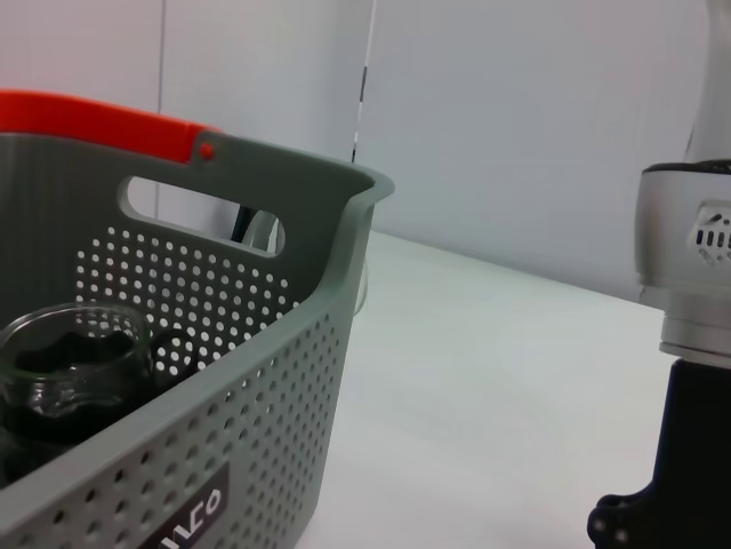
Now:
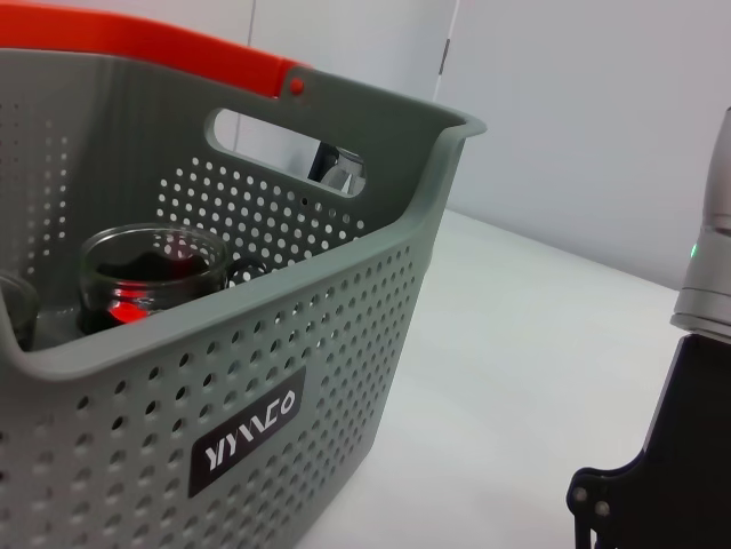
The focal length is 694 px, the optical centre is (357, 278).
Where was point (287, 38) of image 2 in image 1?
[199, 88]
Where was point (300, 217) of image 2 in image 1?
[224, 279]
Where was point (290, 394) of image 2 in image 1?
[215, 492]
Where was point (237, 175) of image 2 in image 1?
[155, 242]
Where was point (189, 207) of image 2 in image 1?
[109, 277]
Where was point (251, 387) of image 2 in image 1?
[170, 499]
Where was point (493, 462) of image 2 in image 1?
[439, 504]
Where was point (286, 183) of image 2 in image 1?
[206, 246]
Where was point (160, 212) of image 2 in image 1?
[80, 283]
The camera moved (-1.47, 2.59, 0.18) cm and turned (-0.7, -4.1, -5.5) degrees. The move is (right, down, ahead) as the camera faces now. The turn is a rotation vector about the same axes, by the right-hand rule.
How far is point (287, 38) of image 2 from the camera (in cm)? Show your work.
Same point in image 1: (199, 88)
Lens distortion: small
Corrected for the turn = (199, 88) rotated by (0.7, 4.1, 5.5) degrees = (269, 70)
Parallax in y = 70 - 38 = 32 px
Pixels from centre = 70 - 278 = -208 px
Depth = (focal length * move down - pixels from centre * move ahead) / parallax = (694 * 2.59 - (-208) * 0.18) / 32 = (1797.46 - (-37.44)) / 32 = 1834.9 / 32 = 57.3 cm
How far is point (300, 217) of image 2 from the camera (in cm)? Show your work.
Same point in image 1: (224, 279)
Lens distortion: small
Corrected for the turn = (224, 279) rotated by (0.7, 4.1, 5.5) degrees = (276, 260)
Parallax in y = 260 - 217 = 43 px
Pixels from centre = 260 - 278 = -18 px
Depth = (focal length * move down - pixels from centre * move ahead) / parallax = (694 * 2.59 - (-18) * 0.18) / 43 = (1797.46 - (-3.24)) / 43 = 1800.7 / 43 = 41.9 cm
